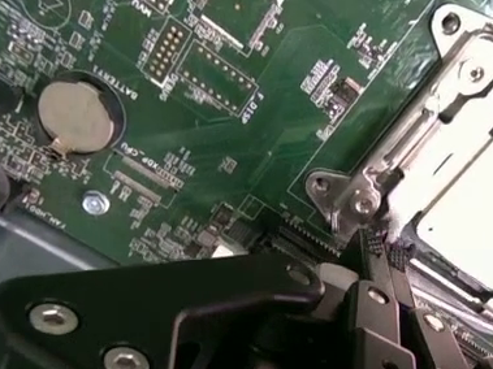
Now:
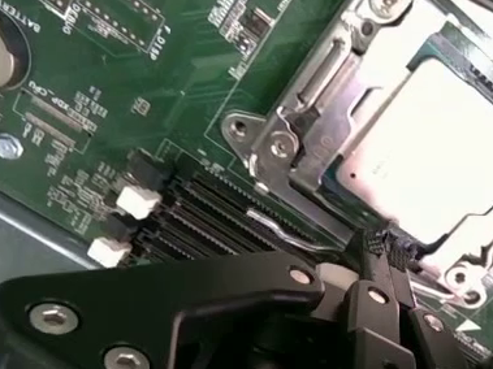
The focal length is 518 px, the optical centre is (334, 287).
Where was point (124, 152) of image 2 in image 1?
[208, 207]
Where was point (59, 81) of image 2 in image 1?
[150, 142]
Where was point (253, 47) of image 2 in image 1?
[340, 112]
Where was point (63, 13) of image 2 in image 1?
[161, 82]
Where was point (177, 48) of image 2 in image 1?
[268, 113]
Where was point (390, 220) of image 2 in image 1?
[460, 268]
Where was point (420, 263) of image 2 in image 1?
[485, 304]
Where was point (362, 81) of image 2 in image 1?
[446, 145]
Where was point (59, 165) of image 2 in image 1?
[143, 219]
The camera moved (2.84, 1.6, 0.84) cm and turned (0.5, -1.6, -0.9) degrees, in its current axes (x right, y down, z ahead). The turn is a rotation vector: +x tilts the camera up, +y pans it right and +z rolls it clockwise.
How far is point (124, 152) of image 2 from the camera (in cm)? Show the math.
Match in image 1: (208, 207)
Lens distortion: small
Without the rotation = (208, 207) rotated by (-0.5, 1.6, 0.9) degrees = (225, 210)
Disparity in x = 225 - 124 = 101 px
Pixels from centre = 225 - 334 = -109 px
Depth = (focal length * move right - pixels from centre * move ahead) / disparity = (518 * 2.84 - (-109) * 0.84) / 101 = (1471.12 - (-91.56)) / 101 = 1562.68 / 101 = 15.5 cm
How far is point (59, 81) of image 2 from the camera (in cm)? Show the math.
Match in image 1: (150, 142)
Lens distortion: small
Without the rotation = (150, 142) rotated by (-0.5, 1.6, 0.9) degrees = (169, 145)
Disparity in x = 169 - 59 = 110 px
Pixels from centre = 169 - 334 = -165 px
Depth = (focal length * move right - pixels from centre * move ahead) / disparity = (518 * 2.84 - (-165) * 0.84) / 110 = (1471.12 - (-138.6)) / 110 = 1609.72 / 110 = 14.6 cm
